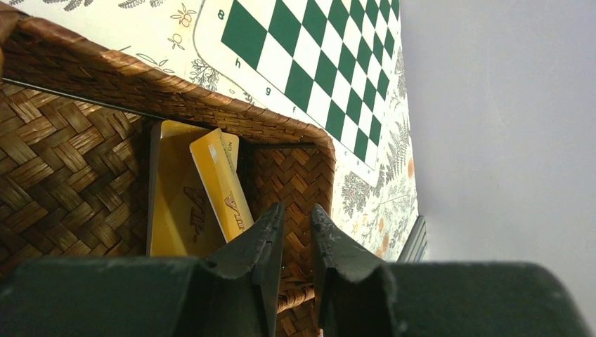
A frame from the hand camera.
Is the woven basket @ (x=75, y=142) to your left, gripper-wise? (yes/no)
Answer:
Yes
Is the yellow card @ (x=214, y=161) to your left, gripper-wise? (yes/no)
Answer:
Yes
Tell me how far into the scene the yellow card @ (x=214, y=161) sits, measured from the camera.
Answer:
The photo places the yellow card @ (x=214, y=161) at a depth of 16.4 cm.
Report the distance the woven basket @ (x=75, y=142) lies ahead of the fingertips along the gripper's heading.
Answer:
Moving straight along its axis, the tool tip reaches the level of the woven basket @ (x=75, y=142) after 1.9 cm.
